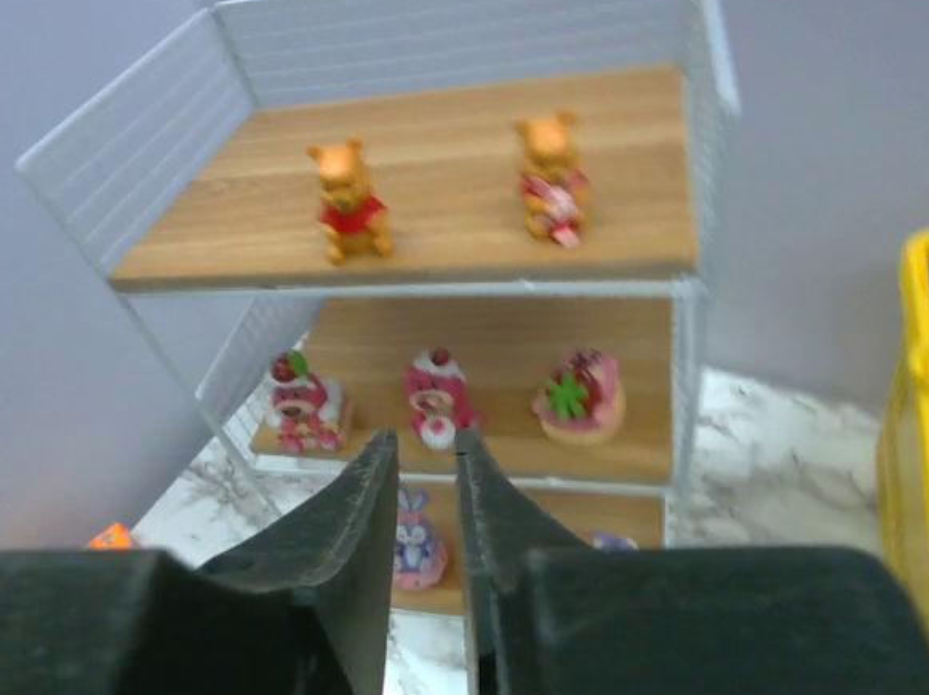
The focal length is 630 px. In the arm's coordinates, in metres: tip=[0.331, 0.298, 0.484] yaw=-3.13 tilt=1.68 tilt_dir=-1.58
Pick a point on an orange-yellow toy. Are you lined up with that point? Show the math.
Orange-yellow toy: pixel (354, 216)
Spot straight below the gripper: (462, 543)
Gap right in the picture ~ -0.042 m
Gap up in the picture ~ 0.154 m
Picture right, in the arm's axes = (cos(yaw), sin(yaw)) = (cos(-3.13), sin(-3.13)) = (-1.000, -0.012)
Picture up, in the arm's axes = (-sin(yaw), cos(yaw)) = (0.012, -1.000)
Move = gap right * picture right + gap up * picture up = -0.042 * (-1.000, -0.012) + 0.154 * (0.012, -1.000) = (0.044, -0.153) m
Target = tip + move = (0.331, 0.298) + (0.044, -0.153) = (0.375, 0.145) m
Length of the move = sqrt(0.044**2 + (-0.153)**2) = 0.159 m
Lined up (within 0.02 m)? 0.159 >= 0.02, so no
